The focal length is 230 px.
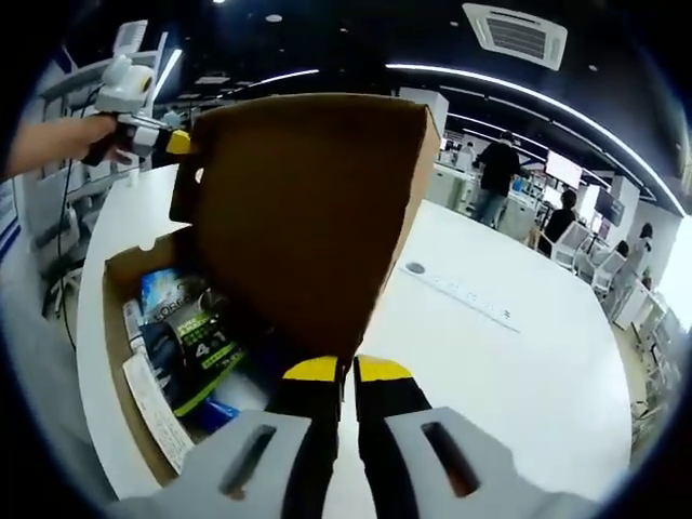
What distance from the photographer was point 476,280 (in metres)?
0.437

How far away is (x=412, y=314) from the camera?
1.082ft

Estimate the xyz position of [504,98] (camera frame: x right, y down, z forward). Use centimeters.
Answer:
(330.0, -328.6, 303.9)

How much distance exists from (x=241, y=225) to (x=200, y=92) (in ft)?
23.895

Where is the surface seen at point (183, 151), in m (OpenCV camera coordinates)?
(-0.207, -0.131, 0.211)

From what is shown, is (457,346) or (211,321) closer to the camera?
(211,321)

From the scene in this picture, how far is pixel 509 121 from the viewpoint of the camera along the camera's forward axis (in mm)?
4060

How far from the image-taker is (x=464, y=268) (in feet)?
1.562

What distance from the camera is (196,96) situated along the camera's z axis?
4.220 m

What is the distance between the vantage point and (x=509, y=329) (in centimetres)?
31.2

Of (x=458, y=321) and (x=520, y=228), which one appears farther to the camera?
(x=520, y=228)

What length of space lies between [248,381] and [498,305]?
438mm

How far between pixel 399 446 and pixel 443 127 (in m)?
6.555

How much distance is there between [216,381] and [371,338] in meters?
0.195

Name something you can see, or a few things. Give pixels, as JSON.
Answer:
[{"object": "raised lid", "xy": [303, 216]}]

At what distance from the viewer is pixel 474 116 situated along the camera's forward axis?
15.239ft

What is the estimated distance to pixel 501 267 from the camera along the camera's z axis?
0.513 metres

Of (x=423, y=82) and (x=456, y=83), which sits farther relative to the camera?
(x=423, y=82)
